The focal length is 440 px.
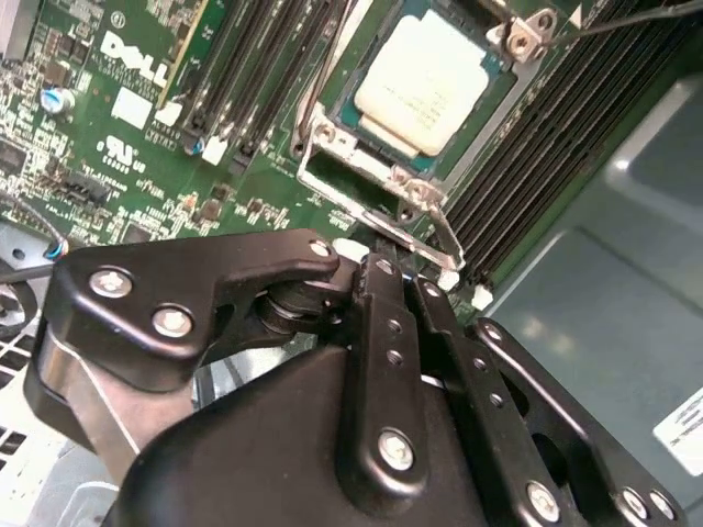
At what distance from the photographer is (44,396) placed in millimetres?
75

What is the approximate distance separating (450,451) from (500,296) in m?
0.155

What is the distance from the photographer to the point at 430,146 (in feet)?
0.599

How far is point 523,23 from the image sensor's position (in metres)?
0.167

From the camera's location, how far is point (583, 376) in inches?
6.20

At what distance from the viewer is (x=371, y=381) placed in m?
0.073

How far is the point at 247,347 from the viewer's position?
4.17 inches

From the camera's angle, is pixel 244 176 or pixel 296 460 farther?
pixel 244 176

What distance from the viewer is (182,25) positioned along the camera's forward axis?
165mm

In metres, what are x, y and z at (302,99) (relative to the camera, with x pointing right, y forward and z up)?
(-0.019, 0.178, 0.066)

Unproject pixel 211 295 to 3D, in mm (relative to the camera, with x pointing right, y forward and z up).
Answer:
(-25, 79, -6)

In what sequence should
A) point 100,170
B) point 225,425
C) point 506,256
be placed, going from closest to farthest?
point 225,425, point 100,170, point 506,256

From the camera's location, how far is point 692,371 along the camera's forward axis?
127 mm

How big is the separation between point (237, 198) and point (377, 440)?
0.508 ft

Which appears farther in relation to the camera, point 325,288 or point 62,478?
point 62,478

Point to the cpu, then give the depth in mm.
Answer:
[425, 80], 171 mm

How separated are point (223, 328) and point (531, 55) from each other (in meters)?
0.161

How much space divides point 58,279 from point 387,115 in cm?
14.0
